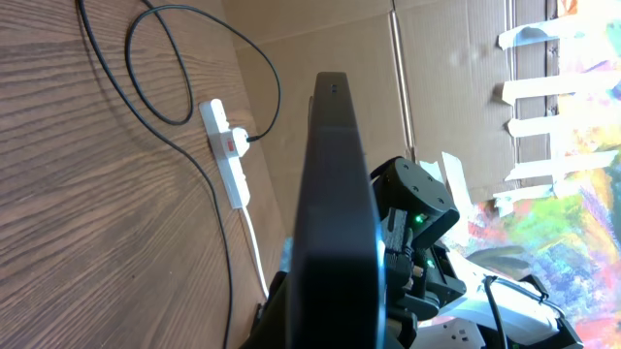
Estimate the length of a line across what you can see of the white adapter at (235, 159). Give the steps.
Physical size ≈ 20.2 cm
Endpoints: (215, 99), (249, 199)
Apparent size = √((249 - 215)² + (199 - 99)²) = 106 px
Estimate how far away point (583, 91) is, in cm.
87.1
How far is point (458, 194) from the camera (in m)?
0.972
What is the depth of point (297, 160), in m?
0.962
